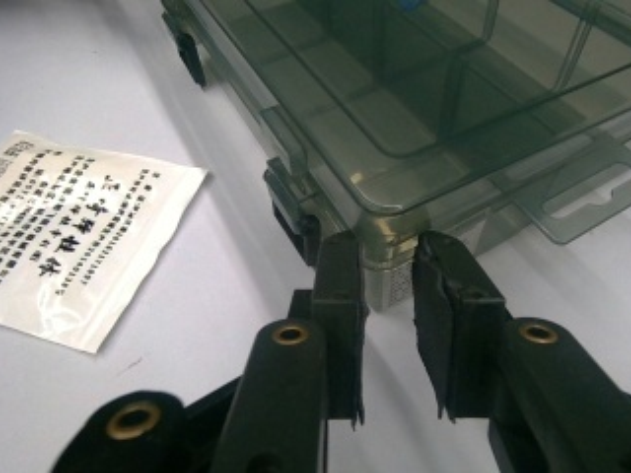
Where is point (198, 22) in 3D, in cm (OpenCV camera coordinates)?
(-4.6, -8.5, 17.3)

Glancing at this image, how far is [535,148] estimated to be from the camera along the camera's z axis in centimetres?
10.1

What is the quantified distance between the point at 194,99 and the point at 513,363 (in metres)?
0.189

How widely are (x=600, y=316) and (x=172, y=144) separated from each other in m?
0.176

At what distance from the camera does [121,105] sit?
8.25 inches

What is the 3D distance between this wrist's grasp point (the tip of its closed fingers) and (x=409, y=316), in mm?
31

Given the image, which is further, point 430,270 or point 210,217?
point 210,217

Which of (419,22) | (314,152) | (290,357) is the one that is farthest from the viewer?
(419,22)

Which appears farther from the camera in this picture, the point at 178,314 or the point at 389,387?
the point at 178,314

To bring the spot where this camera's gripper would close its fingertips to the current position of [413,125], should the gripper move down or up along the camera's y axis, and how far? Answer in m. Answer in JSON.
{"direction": "up", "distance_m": 0.054}

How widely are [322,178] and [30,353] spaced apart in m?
0.112

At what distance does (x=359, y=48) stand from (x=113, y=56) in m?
0.131

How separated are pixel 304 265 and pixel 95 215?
0.083 meters

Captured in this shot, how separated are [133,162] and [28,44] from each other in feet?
0.428

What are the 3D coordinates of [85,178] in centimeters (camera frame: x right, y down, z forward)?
(-9.1, -2.3, 17.8)

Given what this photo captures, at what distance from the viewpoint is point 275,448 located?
47mm

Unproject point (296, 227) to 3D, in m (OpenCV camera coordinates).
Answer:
(-0.005, -0.002, 0.120)

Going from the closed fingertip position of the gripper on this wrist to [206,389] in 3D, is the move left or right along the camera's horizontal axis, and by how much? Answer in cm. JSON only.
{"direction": "left", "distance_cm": 5.0}

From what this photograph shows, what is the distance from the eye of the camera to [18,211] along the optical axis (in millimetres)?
173

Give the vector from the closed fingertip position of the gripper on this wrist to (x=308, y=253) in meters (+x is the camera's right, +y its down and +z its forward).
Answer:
(-0.020, -0.002, 0.013)

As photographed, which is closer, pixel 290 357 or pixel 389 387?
pixel 290 357

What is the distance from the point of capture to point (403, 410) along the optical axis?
0.119 m

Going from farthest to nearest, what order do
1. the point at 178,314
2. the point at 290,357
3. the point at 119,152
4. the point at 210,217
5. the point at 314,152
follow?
the point at 119,152, the point at 210,217, the point at 178,314, the point at 314,152, the point at 290,357

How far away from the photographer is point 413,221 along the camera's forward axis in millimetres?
90

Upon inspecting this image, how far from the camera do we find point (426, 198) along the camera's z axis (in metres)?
0.088

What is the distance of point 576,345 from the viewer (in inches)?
2.40

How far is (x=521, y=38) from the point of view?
18.8cm
